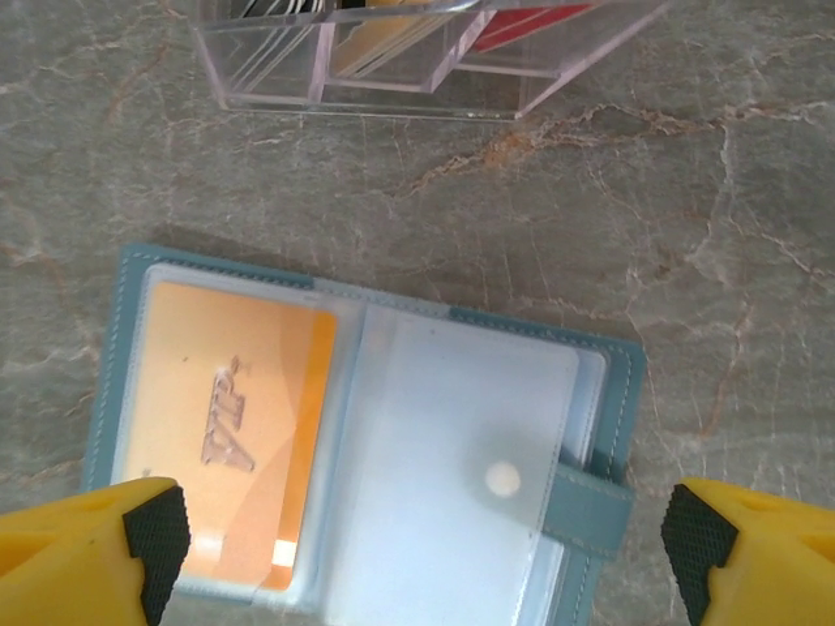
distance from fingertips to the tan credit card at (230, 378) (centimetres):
8
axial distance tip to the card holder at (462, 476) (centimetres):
4
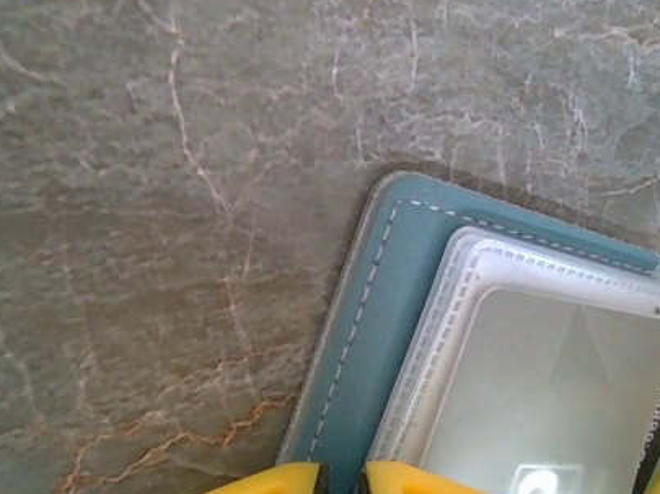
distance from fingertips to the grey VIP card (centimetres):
4
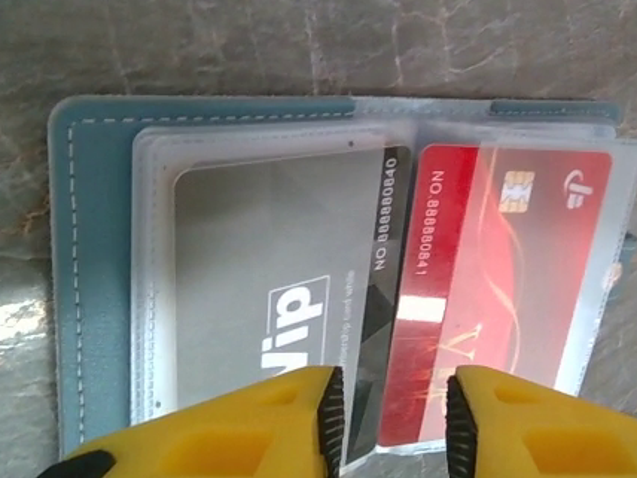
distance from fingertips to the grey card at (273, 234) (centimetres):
4
